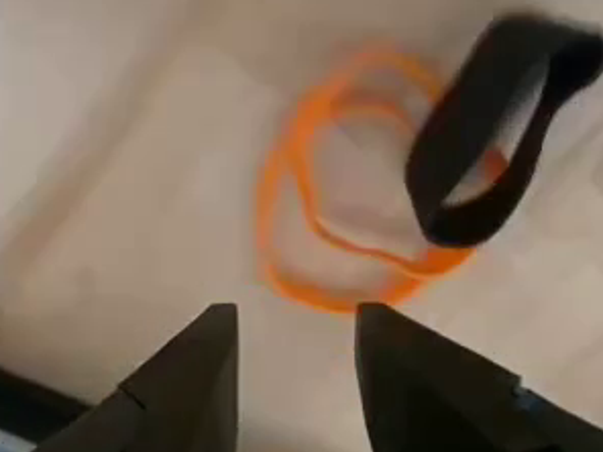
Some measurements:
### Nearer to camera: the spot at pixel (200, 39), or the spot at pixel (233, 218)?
Closer: the spot at pixel (200, 39)

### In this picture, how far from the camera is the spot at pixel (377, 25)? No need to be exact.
Roughly 149 mm from the viewpoint.

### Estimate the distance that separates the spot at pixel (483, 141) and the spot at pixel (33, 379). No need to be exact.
That's roughly 147 mm.

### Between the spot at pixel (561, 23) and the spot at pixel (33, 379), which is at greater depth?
The spot at pixel (33, 379) is further away.

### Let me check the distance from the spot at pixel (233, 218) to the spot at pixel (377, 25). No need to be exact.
Estimated: 60 mm.

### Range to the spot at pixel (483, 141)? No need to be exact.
The spot at pixel (483, 141) sits about 151 mm away.

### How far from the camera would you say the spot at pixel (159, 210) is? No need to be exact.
Maybe 168 mm.

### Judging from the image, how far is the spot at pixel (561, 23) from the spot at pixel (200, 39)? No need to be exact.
My estimate is 81 mm.

